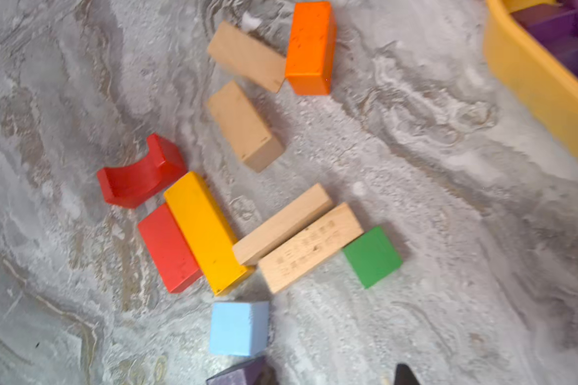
Using top-left origin pixel coordinates, which of the red block located at (161, 234) or the blue cube located at (241, 319) has the maximum vertical coordinate? Answer: The blue cube
Bucketing x into two bins where bin 0 is the right half, which does the part of the yellow storage bin located at (562, 104) fall in, column 0 or column 1? Answer: Column 0
Which side of the frame should the arm head for if it wants to touch the red block located at (161, 234): right or left? Answer: Left
